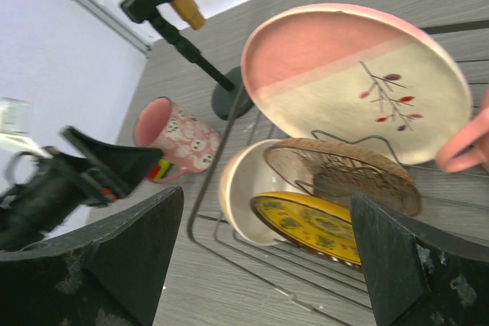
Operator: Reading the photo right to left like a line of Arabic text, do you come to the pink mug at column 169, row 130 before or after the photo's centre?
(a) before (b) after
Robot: (b) after
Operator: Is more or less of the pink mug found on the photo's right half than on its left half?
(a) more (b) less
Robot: (b) less
